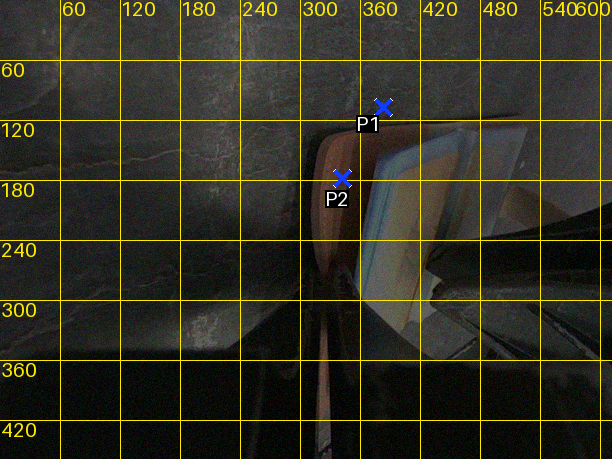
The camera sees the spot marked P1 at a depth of 14.1 centimetres.
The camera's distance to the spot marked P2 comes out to 13.4 centimetres.
